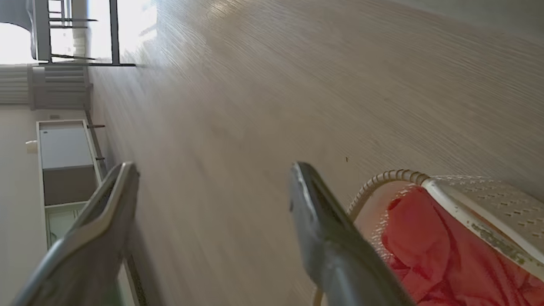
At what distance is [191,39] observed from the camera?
1.19m

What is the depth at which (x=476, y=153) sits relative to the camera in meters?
0.48

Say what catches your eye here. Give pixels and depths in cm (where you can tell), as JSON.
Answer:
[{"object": "low cabinet", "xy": [65, 166], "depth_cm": 225.4}, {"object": "metal-framed table", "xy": [113, 19]}]

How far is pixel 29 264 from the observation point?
7.172ft

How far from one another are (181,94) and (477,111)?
1050 millimetres

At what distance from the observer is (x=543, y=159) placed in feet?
1.39

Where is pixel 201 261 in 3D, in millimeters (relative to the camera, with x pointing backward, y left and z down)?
(-1330, 247, 372)

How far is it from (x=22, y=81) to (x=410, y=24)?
157.01 inches

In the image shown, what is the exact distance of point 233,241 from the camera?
1.09 metres

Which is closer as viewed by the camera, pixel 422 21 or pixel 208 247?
pixel 422 21

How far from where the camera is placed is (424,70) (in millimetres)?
520

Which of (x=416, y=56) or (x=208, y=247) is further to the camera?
(x=208, y=247)

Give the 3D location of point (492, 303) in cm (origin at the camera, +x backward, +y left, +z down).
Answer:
(-40.2, -20.2, 13.9)

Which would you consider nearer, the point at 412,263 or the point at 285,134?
the point at 412,263

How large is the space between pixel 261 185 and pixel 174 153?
0.67 metres

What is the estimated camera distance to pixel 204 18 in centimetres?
109.0

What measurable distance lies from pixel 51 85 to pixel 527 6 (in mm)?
3946

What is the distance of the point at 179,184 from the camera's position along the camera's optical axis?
57.55 inches
